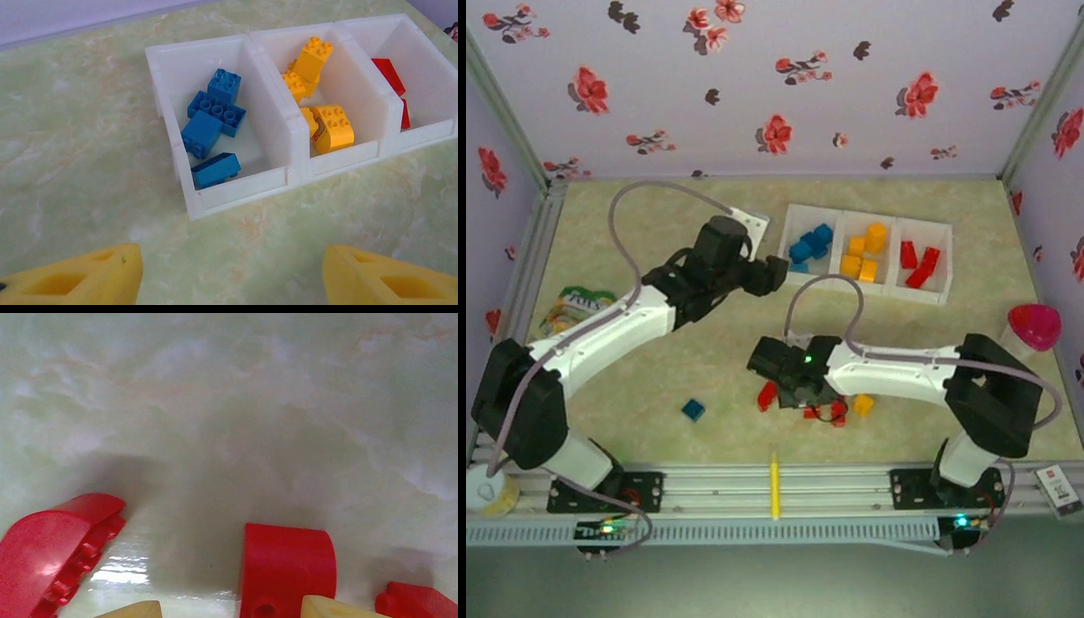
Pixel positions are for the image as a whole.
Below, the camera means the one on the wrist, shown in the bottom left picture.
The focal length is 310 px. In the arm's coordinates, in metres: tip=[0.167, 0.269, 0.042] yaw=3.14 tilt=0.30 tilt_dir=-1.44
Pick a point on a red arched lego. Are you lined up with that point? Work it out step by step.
Red arched lego: pixel (283, 571)
Spot straight below the gripper: (233, 584)
Gap right in the picture ≈ 0.017 m
Gap up in the picture ≈ 0.008 m
Picture right, in the arm's axes = (cos(yaw), sin(yaw)) = (cos(3.14), sin(3.14)) = (-1.000, 0.002)
Picture up, in the arm's axes = (-sin(yaw), cos(yaw)) = (-0.002, -1.000)
Move = gap right × picture right + gap up × picture up = 0.017 × (-1.000, 0.002) + 0.008 × (-0.002, -1.000) = (-0.017, -0.008) m
Target = tip + move = (0.167, 0.269) + (-0.017, -0.008) = (0.150, 0.261) m
Distance to move = √((-0.017)² + (-0.008)²) = 0.019 m
Lined up (within 0.02 m)? 0.019 < 0.02, so yes
